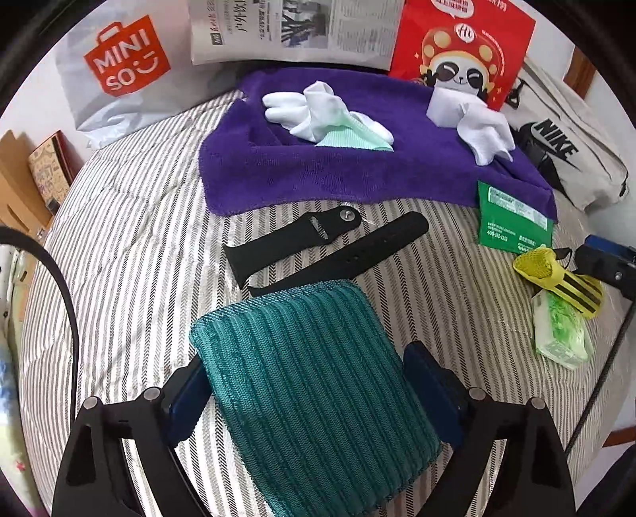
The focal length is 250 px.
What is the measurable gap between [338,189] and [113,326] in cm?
17.9

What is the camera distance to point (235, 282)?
5.46 inches

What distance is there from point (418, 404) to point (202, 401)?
3.73 inches

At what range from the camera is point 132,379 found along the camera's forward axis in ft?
0.35

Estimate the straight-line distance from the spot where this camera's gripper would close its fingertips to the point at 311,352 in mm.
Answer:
34

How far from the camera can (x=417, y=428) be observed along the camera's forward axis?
0.09 metres

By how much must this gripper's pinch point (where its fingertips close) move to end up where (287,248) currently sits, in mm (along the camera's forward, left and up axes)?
(19, 16, 52)

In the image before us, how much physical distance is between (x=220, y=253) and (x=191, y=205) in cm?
5.4

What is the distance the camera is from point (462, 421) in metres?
0.06

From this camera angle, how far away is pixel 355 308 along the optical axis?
4.35 inches

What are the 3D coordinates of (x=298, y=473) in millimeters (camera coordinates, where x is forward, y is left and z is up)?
(70, 6, -75)

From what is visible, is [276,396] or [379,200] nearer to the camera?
[276,396]

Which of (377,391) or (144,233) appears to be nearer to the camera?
(377,391)

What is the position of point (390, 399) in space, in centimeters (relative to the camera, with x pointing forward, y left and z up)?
(9.2, -3.3, -5.3)

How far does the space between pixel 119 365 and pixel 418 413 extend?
170 mm

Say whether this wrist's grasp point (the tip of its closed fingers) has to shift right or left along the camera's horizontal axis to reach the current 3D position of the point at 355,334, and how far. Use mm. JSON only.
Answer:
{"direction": "right", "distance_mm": 18}

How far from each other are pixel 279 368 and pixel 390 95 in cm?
34.6

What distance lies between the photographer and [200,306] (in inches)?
5.14

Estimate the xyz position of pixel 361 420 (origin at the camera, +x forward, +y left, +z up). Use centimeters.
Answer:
(8.6, -1.9, -5.9)

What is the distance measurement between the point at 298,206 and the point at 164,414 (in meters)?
0.15

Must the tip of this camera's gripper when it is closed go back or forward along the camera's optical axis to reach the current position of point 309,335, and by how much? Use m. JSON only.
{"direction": "back", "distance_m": 0.030}

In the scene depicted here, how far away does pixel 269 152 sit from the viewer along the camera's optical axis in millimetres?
137

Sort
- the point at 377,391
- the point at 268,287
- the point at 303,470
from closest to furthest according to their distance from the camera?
the point at 303,470 < the point at 377,391 < the point at 268,287

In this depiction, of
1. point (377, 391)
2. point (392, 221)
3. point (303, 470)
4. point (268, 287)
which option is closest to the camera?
point (303, 470)

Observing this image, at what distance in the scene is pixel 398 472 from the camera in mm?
74

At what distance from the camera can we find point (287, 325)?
0.10 metres

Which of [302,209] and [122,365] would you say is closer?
[122,365]
